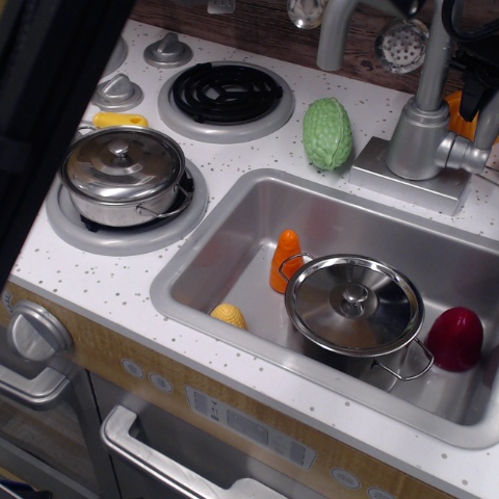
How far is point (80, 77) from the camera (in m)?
0.16
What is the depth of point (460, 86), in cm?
46.4
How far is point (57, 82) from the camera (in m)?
0.15
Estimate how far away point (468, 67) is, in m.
0.45
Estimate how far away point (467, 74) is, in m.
0.45
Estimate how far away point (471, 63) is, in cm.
45.2
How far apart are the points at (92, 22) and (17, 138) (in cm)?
3.3
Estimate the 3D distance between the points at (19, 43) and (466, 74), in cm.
38.0
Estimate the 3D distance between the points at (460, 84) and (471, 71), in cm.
1.4
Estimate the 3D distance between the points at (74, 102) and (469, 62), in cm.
37.3
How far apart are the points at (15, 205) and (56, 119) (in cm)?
2.5
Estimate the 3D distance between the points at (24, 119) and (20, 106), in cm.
0.4
